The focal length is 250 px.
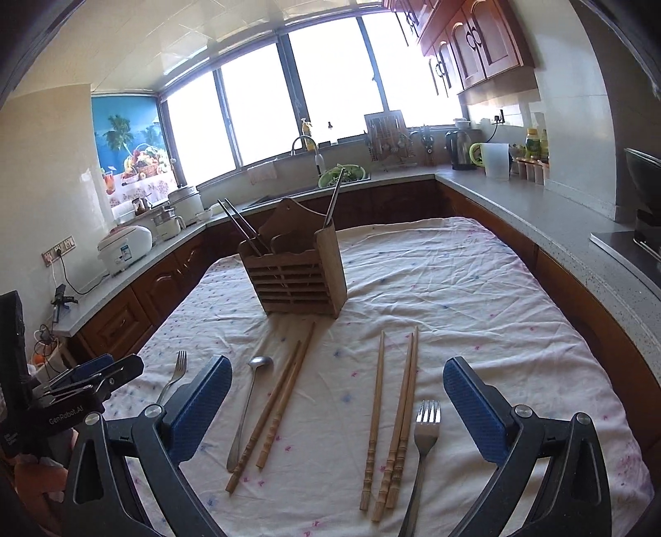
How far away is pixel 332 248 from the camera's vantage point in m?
0.386

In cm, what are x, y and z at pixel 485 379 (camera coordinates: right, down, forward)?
(16.3, 10.4, 22.8)

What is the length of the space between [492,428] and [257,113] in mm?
2384

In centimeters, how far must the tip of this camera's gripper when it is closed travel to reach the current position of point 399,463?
14.1

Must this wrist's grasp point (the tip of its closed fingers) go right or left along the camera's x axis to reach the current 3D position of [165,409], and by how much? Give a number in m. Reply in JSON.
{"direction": "left", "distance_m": 0.059}

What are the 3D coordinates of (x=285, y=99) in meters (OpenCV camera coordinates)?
(-0.420, -1.525, 1.680)

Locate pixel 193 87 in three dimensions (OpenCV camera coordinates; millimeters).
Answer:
(-1360, -1879, 1597)

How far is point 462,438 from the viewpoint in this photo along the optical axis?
0.596 ft

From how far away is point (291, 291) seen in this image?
15.91 inches

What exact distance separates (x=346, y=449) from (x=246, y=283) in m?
0.481

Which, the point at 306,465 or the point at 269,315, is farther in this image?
the point at 269,315

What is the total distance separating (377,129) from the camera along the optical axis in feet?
4.676

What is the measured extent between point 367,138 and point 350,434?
1.700 meters

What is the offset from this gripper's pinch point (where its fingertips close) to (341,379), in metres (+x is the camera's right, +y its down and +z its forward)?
(0.005, 0.078, 0.160)

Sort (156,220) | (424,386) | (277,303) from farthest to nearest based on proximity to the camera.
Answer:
(156,220) → (277,303) → (424,386)

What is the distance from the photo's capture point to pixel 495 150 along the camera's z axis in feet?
2.558

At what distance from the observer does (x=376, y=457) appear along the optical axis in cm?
19.2

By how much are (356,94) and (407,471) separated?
218.7 cm

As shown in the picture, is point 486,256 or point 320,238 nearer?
point 320,238

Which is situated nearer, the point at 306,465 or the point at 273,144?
the point at 306,465

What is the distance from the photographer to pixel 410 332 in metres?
0.332

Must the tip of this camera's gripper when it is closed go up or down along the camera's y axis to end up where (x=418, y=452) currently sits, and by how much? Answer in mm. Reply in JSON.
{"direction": "down", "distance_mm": 116}

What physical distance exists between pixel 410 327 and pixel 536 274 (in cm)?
36.1

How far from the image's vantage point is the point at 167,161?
1858 mm

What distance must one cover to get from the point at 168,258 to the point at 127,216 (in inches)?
28.19

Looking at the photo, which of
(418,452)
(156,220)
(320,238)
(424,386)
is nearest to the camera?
(418,452)

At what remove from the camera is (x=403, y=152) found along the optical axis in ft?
4.853
